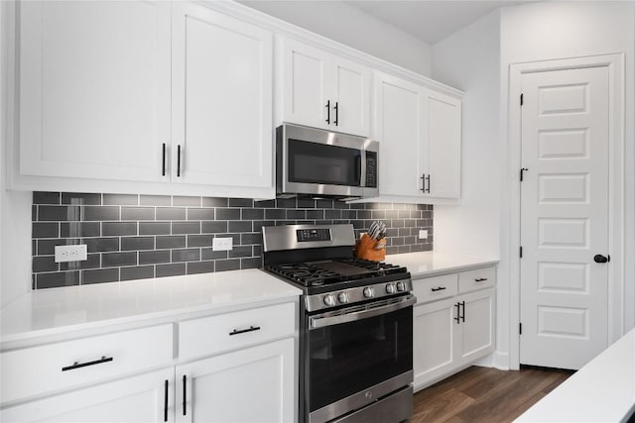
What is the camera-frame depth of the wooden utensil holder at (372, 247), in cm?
265.6
